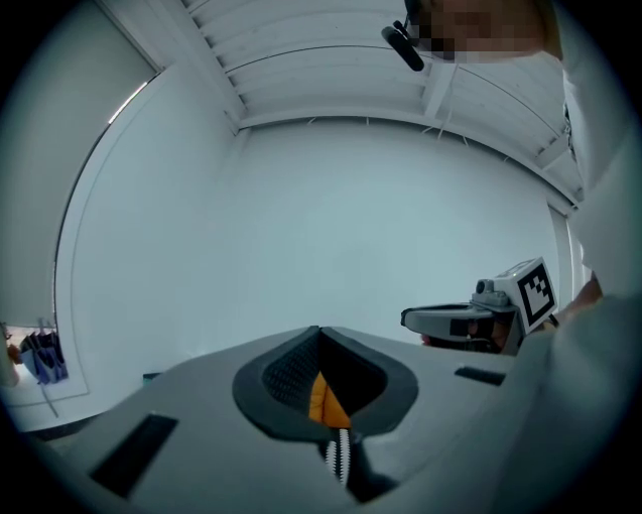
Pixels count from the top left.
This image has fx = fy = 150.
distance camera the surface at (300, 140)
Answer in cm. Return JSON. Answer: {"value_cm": 133.4}
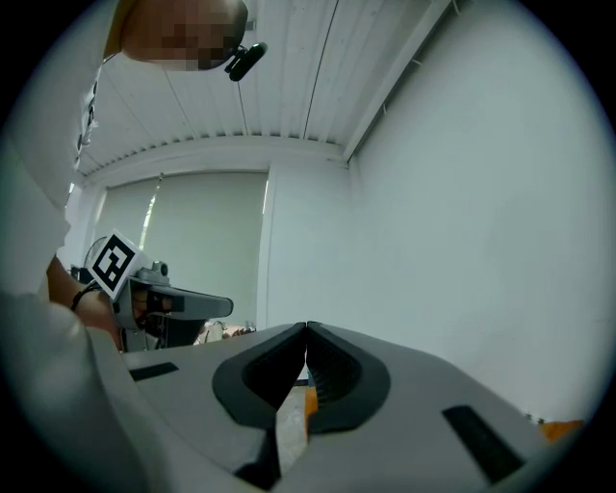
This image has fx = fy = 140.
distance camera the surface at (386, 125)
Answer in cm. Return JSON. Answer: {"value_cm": 114.9}
